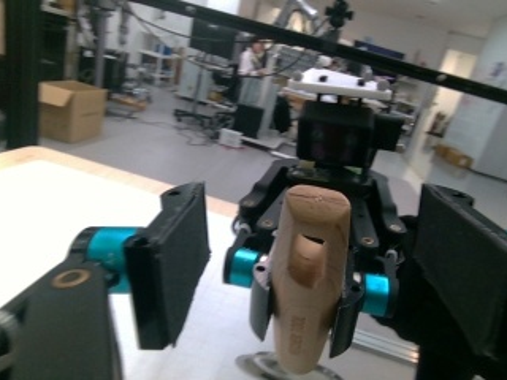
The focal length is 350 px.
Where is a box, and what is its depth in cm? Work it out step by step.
Location: (72, 108)
Opposite edges: (72, 81), (72, 141)
Size in the image = 141 - 81 = 60 px
Physical size ≈ 43.0 cm
Depth = focal length × physical size / size in the image = 350 × 43.0 / 60 = 250.8 cm
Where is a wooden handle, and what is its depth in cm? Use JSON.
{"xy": [308, 255], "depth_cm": 10.8}
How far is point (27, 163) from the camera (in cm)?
57.9
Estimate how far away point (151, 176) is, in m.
2.208
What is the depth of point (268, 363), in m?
0.313
